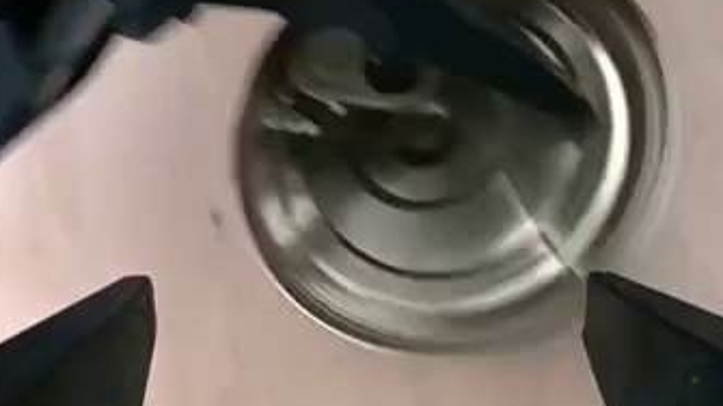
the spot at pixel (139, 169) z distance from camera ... 0.216 metres
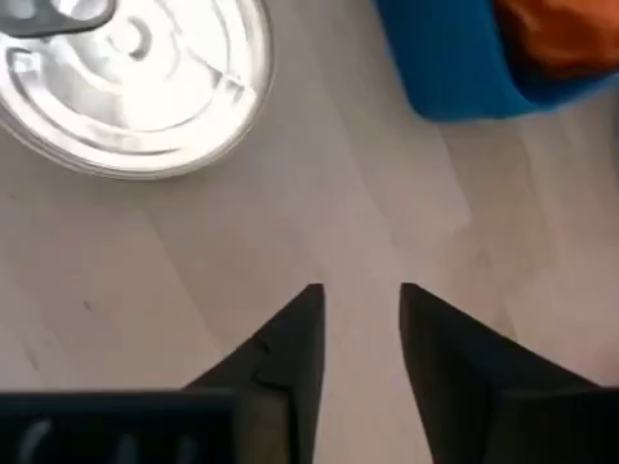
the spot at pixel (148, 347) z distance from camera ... 0.167 metres
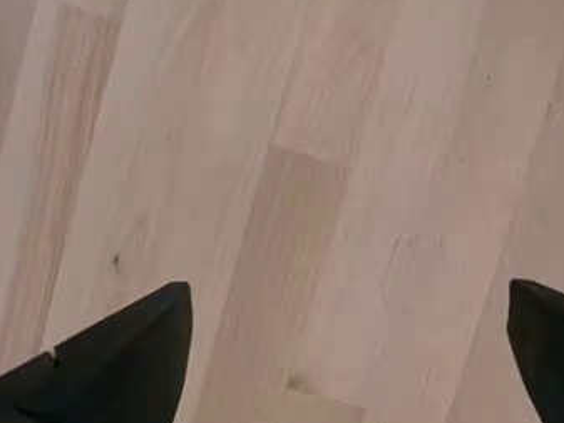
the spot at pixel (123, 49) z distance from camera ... 0.296 metres
